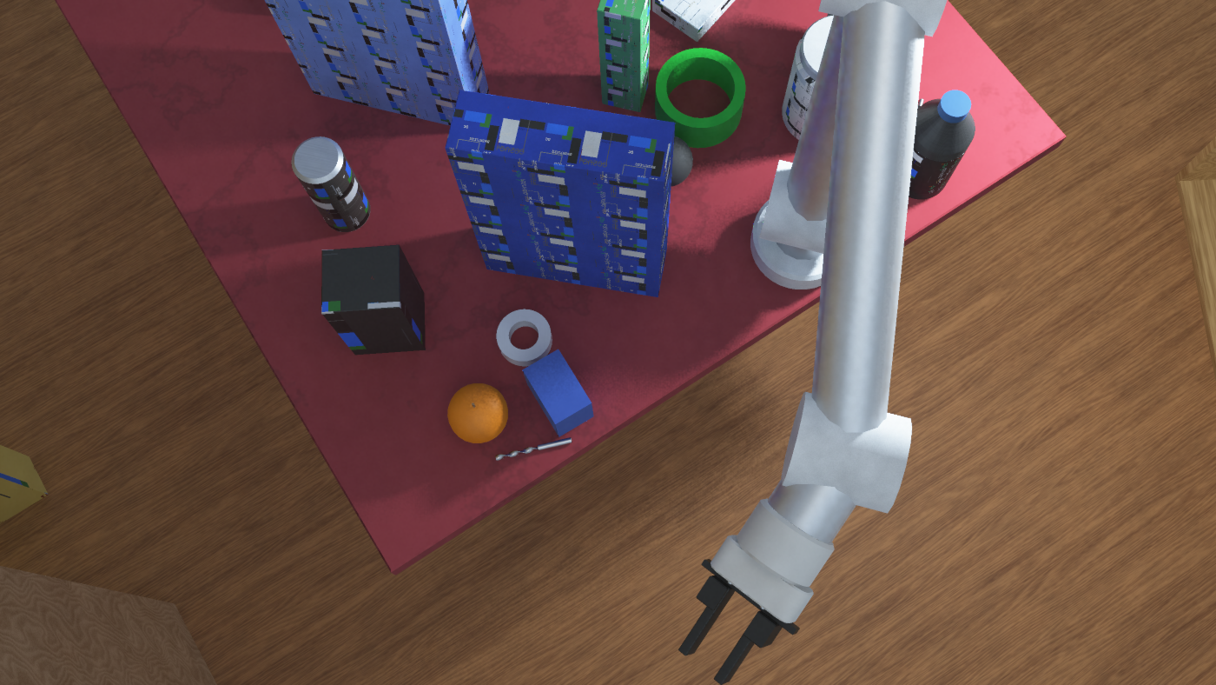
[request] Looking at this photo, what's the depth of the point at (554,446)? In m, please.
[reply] 1.21
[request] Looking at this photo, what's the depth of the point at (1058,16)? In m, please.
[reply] 2.42
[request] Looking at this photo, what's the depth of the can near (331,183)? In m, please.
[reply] 1.18
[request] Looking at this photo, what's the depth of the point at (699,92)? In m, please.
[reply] 1.33
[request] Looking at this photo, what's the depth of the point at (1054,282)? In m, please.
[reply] 2.24
